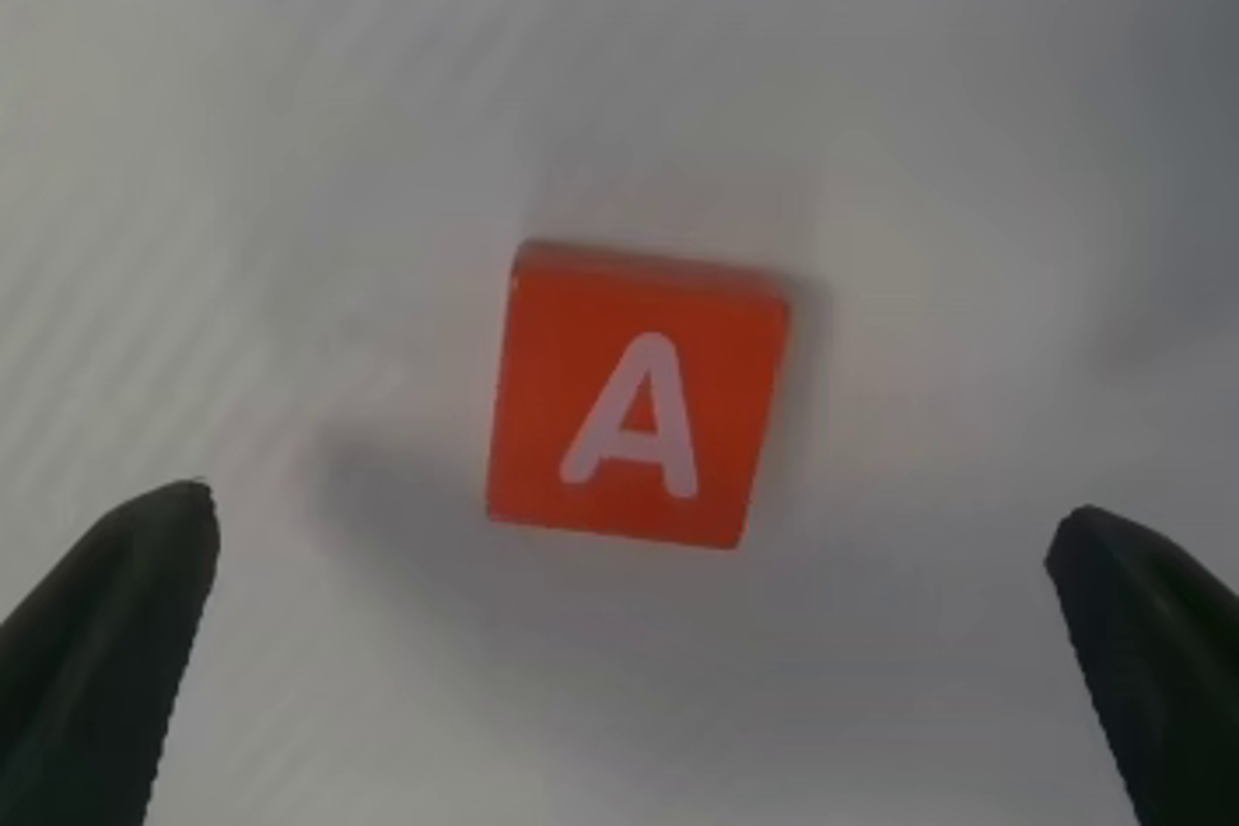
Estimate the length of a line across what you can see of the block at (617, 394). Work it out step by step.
Physical size ≈ 2.9 cm
Edge pixels: (502, 380), (766, 413)
Size in the image = √((766 − 502)² + (413 − 380)²) = 266 px
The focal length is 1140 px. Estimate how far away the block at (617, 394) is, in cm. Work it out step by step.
Depth = focal length × physical size / size in the image = 1140 × 2.9 / 266 = 12.4 cm
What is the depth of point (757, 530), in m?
0.15
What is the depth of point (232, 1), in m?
0.12
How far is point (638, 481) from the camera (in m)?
0.13
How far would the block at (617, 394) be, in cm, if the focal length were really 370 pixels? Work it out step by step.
Depth = focal length × physical size / size in the image = 370 × 2.9 / 266 = 4.0 cm
